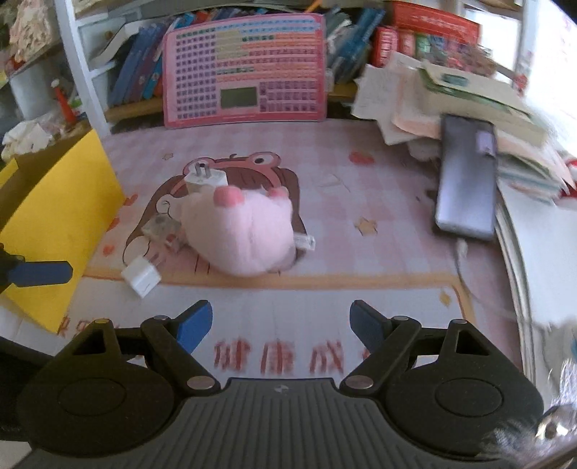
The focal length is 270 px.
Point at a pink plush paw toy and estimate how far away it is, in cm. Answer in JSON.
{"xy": [239, 230], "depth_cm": 19.0}
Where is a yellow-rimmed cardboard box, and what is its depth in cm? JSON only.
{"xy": [61, 194], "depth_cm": 21.3}
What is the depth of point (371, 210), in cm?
29.3
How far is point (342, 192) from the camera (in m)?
0.317
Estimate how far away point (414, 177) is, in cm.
33.4
